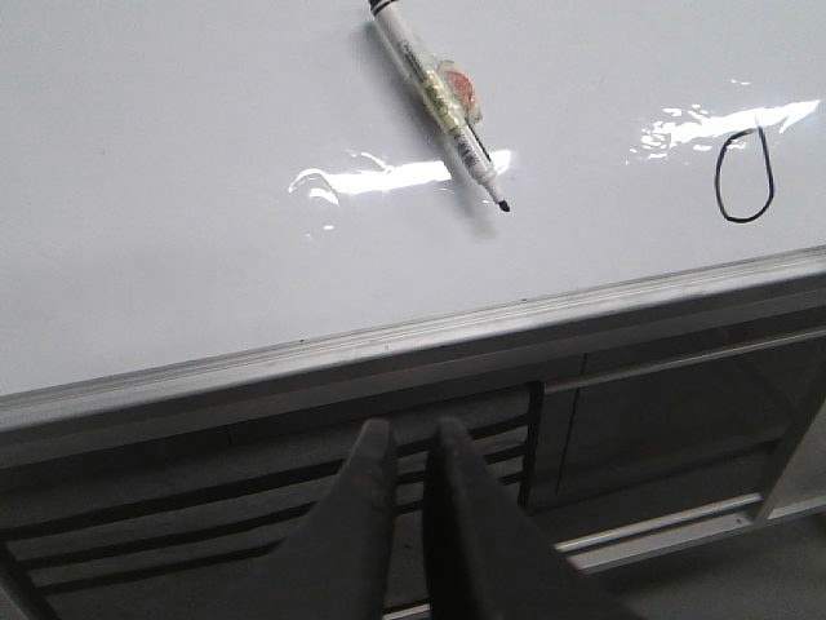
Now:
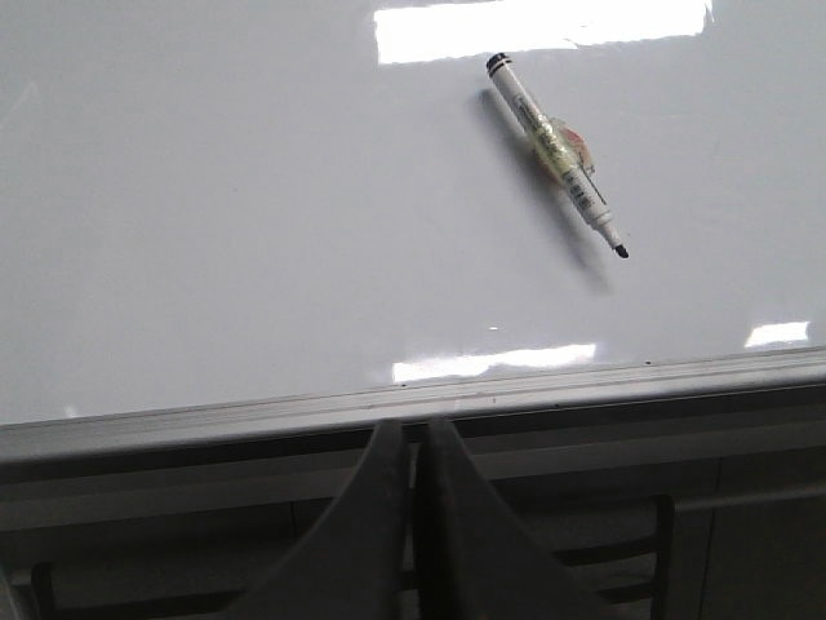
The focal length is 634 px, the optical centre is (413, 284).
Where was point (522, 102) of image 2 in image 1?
[407, 50]
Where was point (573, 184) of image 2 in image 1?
[459, 140]
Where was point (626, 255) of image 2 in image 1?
[508, 209]
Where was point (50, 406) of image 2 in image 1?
out of view
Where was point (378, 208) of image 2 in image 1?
[263, 165]
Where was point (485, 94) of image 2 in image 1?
[369, 28]
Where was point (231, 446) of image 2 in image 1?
[142, 404]
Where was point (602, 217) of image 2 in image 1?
[486, 175]
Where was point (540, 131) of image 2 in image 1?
[426, 83]
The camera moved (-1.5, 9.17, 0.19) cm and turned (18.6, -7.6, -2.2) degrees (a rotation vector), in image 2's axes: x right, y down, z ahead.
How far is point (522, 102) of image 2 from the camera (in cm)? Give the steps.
Match in image 1: (407, 50)
Lens distortion: small
Corrected for the turn = (407, 50) rotated by (-18.6, 7.6, 2.2) degrees = (495, 266)
Parallax in y = 266 - 102 = 164 px
Pixels from centre = 266 - 284 = -18 px
Depth = (focal length · move down - pixels from centre · move ahead) / parallax = (634 · 9.17 - (-18) · 0.19) / 164 = (5813.78 - (-3.42)) / 164 = 5817.2 / 164 = 35.5 cm
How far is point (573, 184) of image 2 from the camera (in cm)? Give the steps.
Match in image 1: (459, 140)
Lens distortion: small
Corrected for the turn = (459, 140) rotated by (-18.6, 7.6, 2.2) degrees = (545, 351)
Parallax in y = 351 - 184 = 167 px
Pixels from centre = 351 - 284 = 67 px
Depth = (focal length · move down - pixels from centre · move ahead) / parallax = (634 · 9.17 - 67 · 0.19) / 167 = (5813.78 - 12.73) / 167 = 5801.05 / 167 = 34.7 cm
